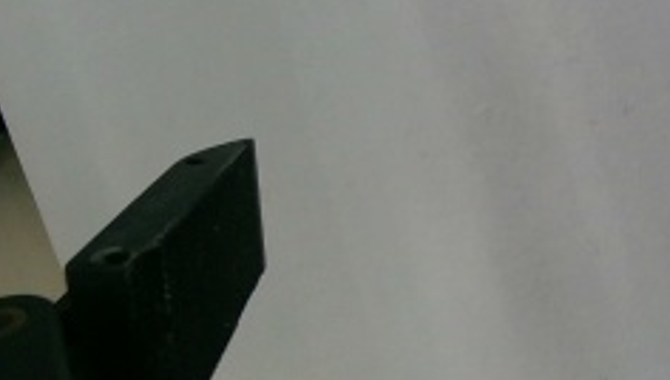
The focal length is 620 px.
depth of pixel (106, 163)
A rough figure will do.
24cm.
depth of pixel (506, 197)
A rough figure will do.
20cm.
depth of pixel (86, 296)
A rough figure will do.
7cm.
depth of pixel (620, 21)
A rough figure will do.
19cm.
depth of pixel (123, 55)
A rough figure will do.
23cm.
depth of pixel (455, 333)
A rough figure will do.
22cm.
